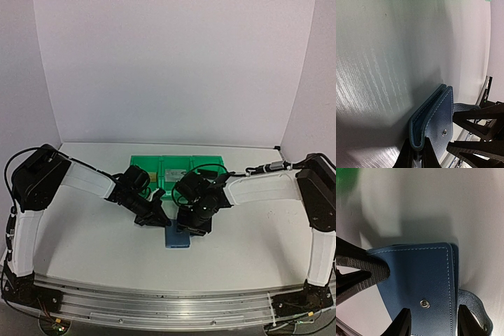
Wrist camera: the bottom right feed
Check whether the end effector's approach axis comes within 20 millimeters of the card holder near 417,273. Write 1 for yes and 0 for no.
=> 0
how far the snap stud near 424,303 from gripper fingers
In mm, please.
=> 11 millimeters
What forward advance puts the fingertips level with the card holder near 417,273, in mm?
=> 16 millimeters
